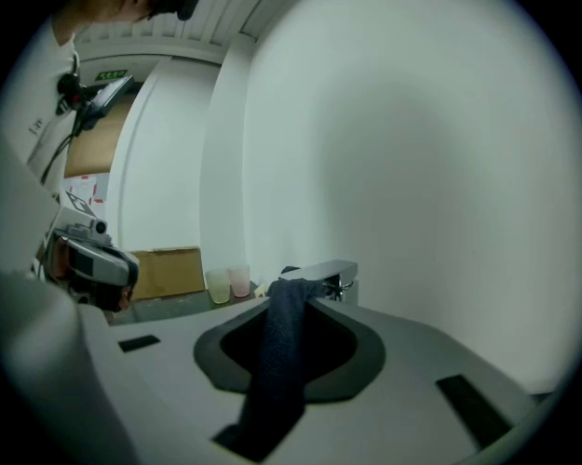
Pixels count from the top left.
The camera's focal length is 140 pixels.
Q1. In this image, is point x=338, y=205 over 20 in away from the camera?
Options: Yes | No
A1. No

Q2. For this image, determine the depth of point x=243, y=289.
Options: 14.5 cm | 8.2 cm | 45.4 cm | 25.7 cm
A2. 45.4 cm

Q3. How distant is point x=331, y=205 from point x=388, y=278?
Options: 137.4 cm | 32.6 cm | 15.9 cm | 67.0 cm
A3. 15.9 cm

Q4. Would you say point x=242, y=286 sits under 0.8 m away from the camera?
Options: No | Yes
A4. Yes

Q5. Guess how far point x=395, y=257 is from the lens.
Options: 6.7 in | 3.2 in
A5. 6.7 in

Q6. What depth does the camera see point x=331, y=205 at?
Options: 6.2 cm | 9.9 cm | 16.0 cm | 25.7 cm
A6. 25.7 cm

